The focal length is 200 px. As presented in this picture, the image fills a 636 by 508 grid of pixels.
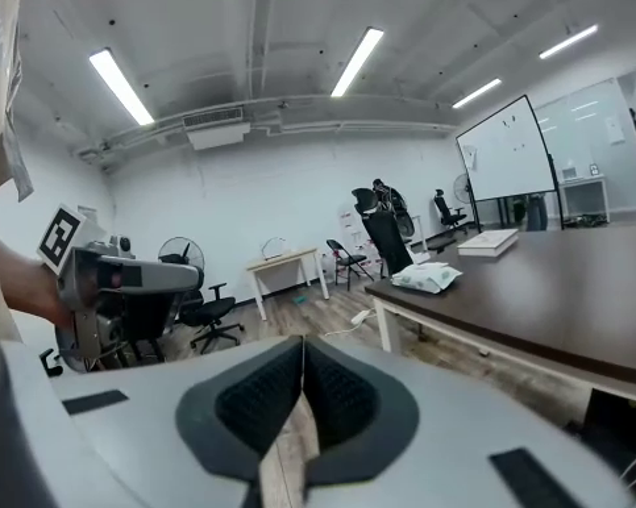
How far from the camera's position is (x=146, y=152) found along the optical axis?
259.3cm

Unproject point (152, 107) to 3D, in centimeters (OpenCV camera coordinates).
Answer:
(-244.0, -215.2, 191.9)

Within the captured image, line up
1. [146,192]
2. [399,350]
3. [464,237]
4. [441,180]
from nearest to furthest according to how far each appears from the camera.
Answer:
[399,350] < [146,192] < [464,237] < [441,180]

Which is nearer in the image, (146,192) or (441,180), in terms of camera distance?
(146,192)

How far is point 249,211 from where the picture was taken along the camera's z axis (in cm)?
323.9

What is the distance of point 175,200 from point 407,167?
4.874 metres

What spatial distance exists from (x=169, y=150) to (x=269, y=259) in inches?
108.62

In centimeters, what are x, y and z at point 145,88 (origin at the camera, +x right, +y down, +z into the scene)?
(-224.2, -214.4, 154.5)

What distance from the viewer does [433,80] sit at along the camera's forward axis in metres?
3.344

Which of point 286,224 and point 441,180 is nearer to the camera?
point 286,224

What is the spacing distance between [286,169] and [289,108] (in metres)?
1.181

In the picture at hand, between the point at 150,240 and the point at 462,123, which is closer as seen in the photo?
the point at 150,240

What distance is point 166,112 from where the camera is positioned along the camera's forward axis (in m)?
2.184

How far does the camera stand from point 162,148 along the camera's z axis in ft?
8.810

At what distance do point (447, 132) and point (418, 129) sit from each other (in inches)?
56.72

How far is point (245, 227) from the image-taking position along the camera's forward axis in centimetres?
322.8

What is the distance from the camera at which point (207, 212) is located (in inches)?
119.15

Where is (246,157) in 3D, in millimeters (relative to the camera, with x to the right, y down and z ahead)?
(-1266, -1733, 3181)

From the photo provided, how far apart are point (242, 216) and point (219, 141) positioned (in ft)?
4.408

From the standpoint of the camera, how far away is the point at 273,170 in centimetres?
333.1

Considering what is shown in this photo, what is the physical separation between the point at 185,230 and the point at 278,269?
175.4 centimetres

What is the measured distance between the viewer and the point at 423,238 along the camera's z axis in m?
3.922

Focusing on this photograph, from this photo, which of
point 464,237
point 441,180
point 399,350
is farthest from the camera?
point 441,180
